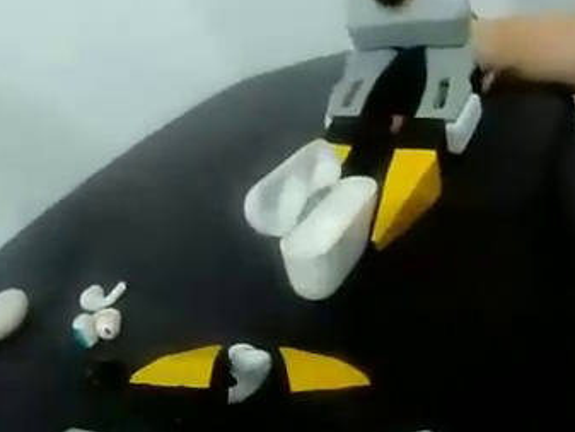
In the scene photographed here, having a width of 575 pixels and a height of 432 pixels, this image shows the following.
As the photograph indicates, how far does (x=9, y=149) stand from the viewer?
0.48 metres

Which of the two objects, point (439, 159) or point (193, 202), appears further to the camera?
point (193, 202)

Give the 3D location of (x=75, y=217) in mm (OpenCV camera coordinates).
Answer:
(-269, 7, 406)

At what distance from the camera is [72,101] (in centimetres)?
56.5

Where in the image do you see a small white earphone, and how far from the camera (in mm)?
(246, 367), 117 mm

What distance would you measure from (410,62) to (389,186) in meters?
0.09

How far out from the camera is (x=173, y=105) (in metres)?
0.74

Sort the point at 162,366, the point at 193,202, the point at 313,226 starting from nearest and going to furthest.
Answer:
the point at 162,366, the point at 313,226, the point at 193,202

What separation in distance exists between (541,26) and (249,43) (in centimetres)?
69.0

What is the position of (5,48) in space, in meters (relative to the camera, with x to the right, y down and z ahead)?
(-0.495, -0.288, 0.444)

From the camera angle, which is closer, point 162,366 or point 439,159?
point 162,366

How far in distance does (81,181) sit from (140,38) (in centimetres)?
32.9

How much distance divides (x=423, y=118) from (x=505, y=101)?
119 millimetres

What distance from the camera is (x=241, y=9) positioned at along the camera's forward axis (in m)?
0.71

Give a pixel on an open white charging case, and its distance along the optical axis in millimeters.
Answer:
(314,217), 145 millimeters

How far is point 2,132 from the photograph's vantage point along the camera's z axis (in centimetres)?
46.9

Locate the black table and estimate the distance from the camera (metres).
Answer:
(207, 224), 0.249 metres

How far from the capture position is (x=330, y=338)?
5.14 inches

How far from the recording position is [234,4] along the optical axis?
0.71m

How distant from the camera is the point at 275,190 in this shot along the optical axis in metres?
0.14
